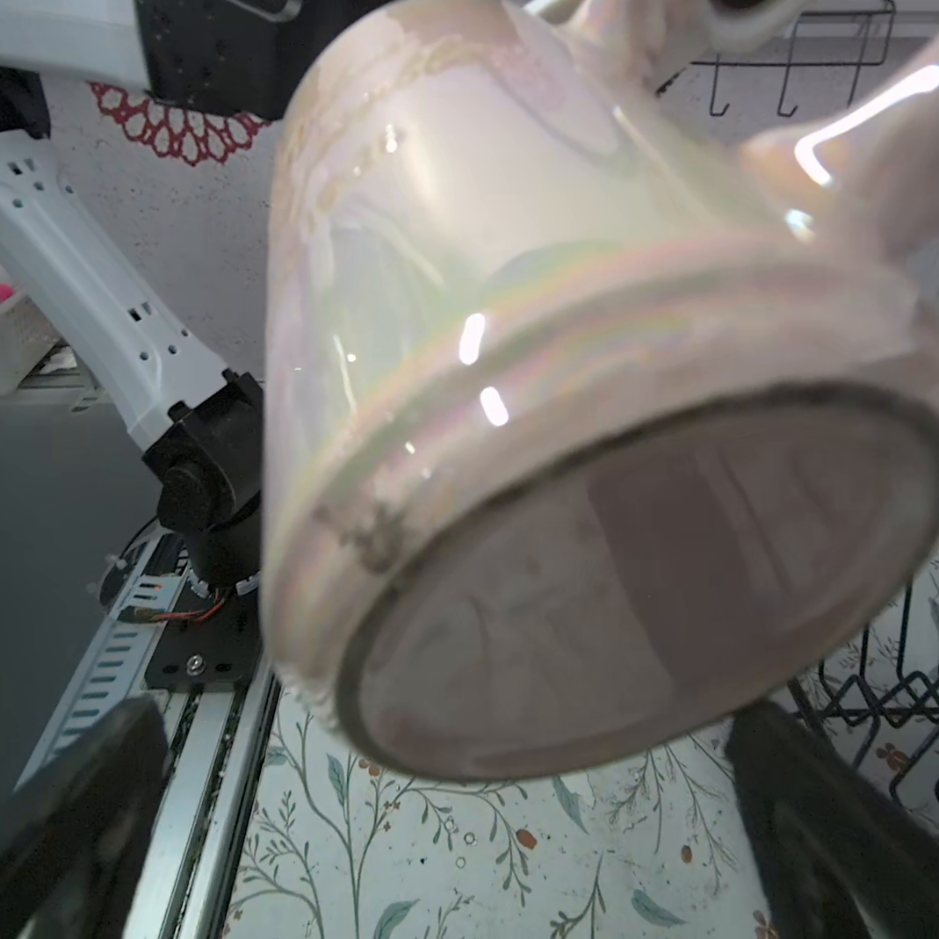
The straight-line distance between the gripper tips and the pearly pink mug @ (494, 318) is 0.07 m.
